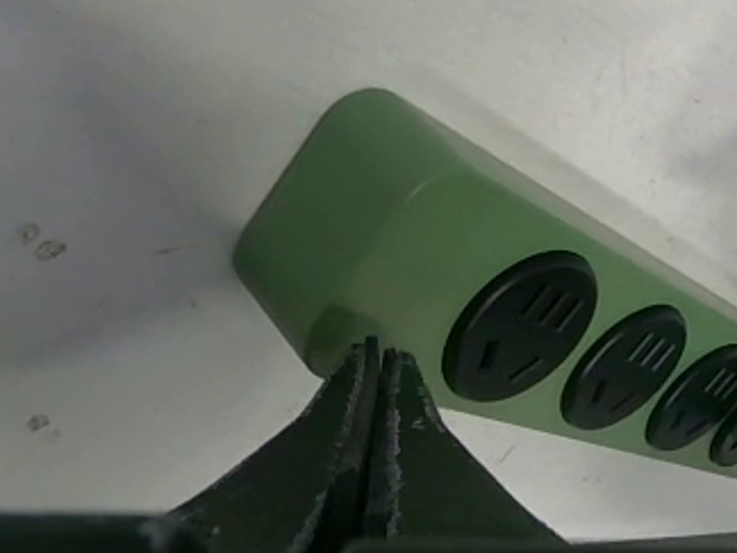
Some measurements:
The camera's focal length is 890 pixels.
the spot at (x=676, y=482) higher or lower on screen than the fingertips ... Lower
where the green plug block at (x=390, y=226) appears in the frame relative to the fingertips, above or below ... Above
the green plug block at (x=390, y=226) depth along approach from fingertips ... 1.4 cm
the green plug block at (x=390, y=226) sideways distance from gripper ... Right 0.1 cm
